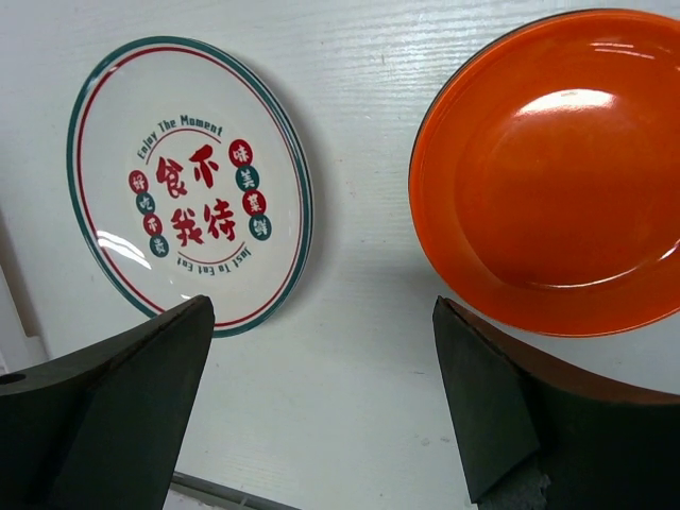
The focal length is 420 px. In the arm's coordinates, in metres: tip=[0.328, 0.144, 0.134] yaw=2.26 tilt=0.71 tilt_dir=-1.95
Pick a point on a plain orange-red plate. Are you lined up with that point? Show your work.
Plain orange-red plate: pixel (553, 181)
Going straight down, the gripper lands at: (405, 238)
Offset right in the picture ≈ 0.076 m
Offset up in the picture ≈ 0.039 m
Picture right, in the arm's axes = (cos(yaw), sin(yaw)) = (cos(2.26), sin(2.26)) = (-0.636, 0.772)
Picture up, in the arm's axes = (-sin(yaw), cos(yaw)) = (-0.772, -0.636)
Move = offset right × picture right + offset up × picture up = 0.076 × (-0.636, 0.772) + 0.039 × (-0.772, -0.636) = (-0.078, 0.034) m
New position = tip + move = (0.328, 0.144) + (-0.078, 0.034) = (0.250, 0.178) m
Distance to move = √((-0.078)² + 0.034²) = 0.085 m
Lined up (within 0.02 m)? 0.085 ≥ 0.02, so no
